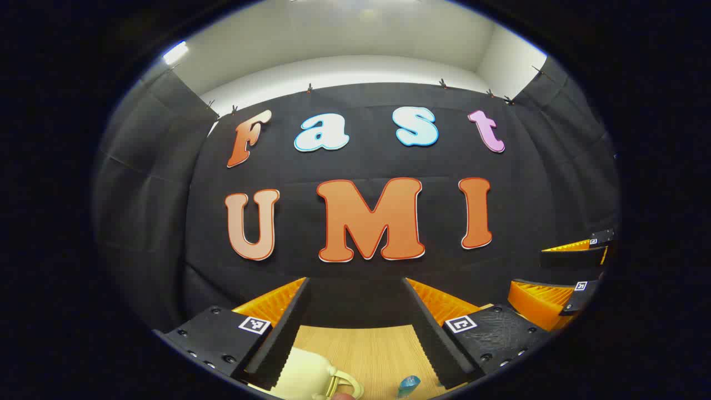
- the spot at pixel (217, 206)/the spot at pixel (457, 259) closer to camera: the spot at pixel (457, 259)
- the spot at pixel (371, 236)/the spot at pixel (319, 154) closer to camera: the spot at pixel (371, 236)
- sensor-to-spot at pixel (446, 138) distance: 12.1 in
- depth reading for the spot at pixel (268, 249): 11.3 in
- the spot at pixel (395, 202) camera depth: 11.2 in
